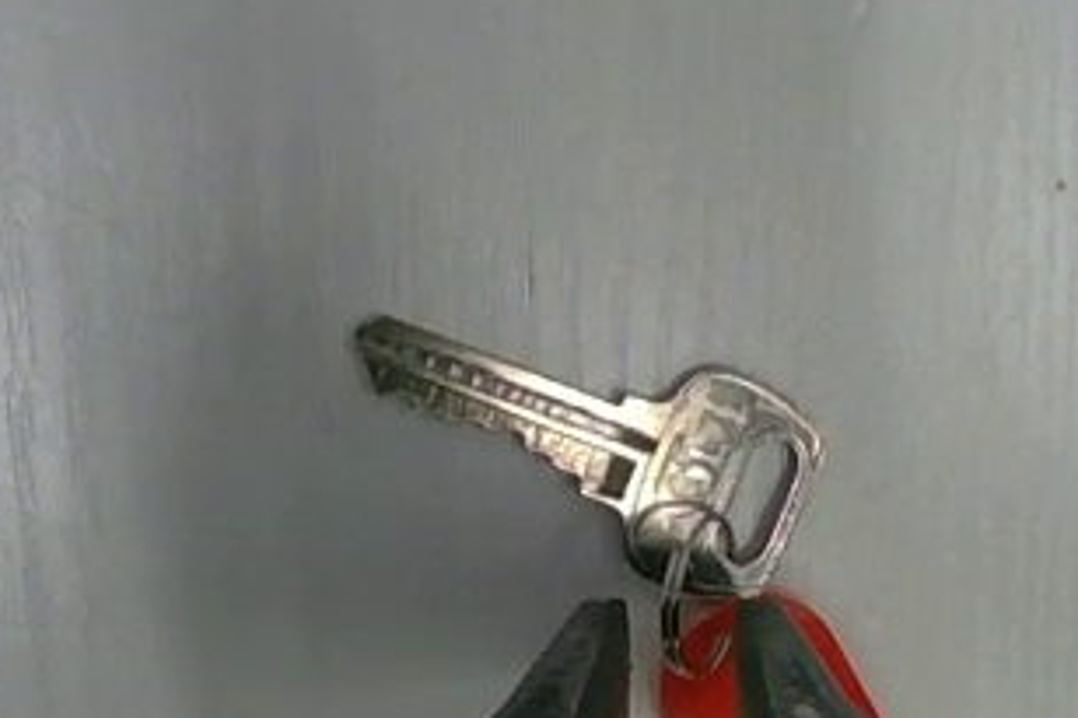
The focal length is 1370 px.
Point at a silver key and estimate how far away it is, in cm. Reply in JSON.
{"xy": [663, 464], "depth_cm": 14.8}
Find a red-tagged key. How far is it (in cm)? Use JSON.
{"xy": [701, 716], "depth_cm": 15.5}
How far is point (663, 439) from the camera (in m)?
0.147
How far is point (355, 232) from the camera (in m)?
0.132
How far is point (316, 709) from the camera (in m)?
0.141
